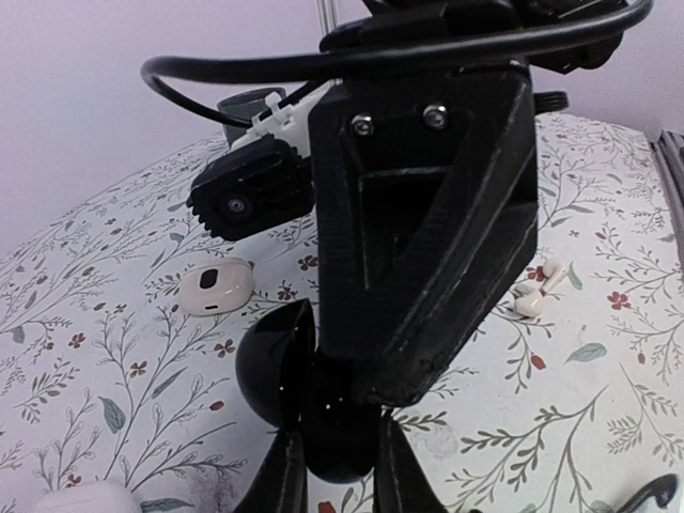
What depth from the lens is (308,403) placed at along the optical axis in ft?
0.28

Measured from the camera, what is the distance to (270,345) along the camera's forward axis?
8.6cm

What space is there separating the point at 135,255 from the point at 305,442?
30.9cm

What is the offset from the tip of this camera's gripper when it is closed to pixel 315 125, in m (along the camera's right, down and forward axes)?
(-0.007, -0.088, 0.005)

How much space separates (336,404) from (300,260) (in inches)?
7.77

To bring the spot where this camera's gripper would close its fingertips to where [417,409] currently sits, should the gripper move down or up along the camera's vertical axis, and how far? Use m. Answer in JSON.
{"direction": "down", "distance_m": 0.026}

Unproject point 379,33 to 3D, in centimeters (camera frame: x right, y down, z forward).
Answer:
(1.2, -6.6, 9.6)

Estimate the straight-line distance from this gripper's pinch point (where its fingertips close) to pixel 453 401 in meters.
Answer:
0.10

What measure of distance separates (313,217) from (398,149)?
0.781 ft

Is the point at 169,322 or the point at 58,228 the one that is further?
the point at 58,228

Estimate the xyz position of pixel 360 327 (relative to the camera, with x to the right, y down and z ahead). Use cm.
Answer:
(0.4, 1.5, 7.0)

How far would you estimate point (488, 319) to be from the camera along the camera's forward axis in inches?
8.07

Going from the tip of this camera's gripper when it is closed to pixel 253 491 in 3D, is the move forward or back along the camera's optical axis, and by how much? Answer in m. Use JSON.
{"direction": "back", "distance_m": 0.031}

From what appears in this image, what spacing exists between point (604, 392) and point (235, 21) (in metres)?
0.75

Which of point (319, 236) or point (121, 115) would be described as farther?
point (121, 115)

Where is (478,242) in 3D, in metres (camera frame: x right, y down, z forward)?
(0.029, -0.002, 0.074)

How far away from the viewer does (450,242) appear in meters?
0.07

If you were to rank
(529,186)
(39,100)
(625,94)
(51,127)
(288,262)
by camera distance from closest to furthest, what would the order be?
1. (529,186)
2. (288,262)
3. (39,100)
4. (51,127)
5. (625,94)

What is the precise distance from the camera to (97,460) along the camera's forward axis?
150 mm

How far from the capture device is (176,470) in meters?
0.15

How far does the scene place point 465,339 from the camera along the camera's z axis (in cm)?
9.0

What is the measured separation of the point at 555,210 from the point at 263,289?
0.26m

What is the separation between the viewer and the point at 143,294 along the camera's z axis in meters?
0.27

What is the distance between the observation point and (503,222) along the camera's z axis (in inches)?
4.08

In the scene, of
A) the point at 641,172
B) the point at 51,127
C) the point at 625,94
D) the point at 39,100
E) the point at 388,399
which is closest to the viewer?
the point at 388,399

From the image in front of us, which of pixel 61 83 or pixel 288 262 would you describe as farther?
pixel 61 83

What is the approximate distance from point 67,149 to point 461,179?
1.883 feet
